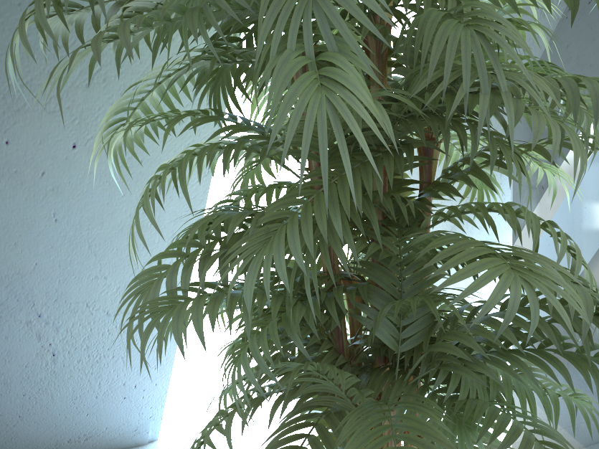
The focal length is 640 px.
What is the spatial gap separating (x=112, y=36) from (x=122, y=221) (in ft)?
4.10

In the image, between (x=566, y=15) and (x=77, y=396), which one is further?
(x=77, y=396)

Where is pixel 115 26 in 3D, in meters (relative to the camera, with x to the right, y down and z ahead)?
(-0.22, -0.23, 0.76)

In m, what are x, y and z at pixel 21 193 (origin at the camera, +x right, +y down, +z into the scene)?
(-0.76, -0.08, 1.77)

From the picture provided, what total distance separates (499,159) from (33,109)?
1202mm

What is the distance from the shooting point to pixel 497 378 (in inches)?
33.4

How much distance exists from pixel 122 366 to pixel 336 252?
5.84 ft

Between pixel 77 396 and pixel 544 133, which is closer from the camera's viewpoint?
pixel 544 133

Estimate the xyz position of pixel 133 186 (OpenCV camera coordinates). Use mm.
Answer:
(-487, -110, 1895)

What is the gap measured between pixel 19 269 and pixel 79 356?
1.58 ft

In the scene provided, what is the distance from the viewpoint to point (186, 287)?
87cm

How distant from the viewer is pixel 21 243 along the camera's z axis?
187cm

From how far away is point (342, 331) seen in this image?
3.43 feet

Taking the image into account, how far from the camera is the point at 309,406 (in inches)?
40.6

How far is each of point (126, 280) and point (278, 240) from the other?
1.44m

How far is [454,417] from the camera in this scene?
0.90m

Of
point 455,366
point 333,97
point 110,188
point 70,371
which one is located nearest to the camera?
point 333,97

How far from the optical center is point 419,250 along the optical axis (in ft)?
3.15

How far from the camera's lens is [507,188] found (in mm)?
2359

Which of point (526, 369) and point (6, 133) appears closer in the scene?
point (526, 369)

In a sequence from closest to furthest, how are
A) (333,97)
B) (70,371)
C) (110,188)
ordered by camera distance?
(333,97) → (110,188) → (70,371)

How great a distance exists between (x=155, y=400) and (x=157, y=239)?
0.88 m

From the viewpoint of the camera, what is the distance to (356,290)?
3.31 ft
